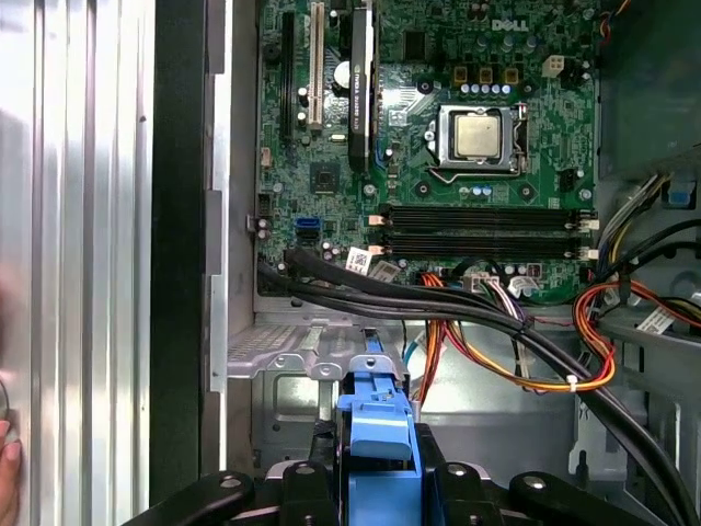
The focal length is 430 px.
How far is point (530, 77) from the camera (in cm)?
31.2
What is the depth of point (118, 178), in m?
0.333
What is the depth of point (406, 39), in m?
0.312
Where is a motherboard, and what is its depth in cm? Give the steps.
Pixel: (427, 141)
Opposite edges: (260, 149), (596, 151)
Apparent size = sqrt((596 - 260)**2 + (151 - 149)**2) = 336 px
True size ~ 24.4 cm
Depth = focal length * true size / apparent size = 430 * 24.4 / 336 = 31.2 cm
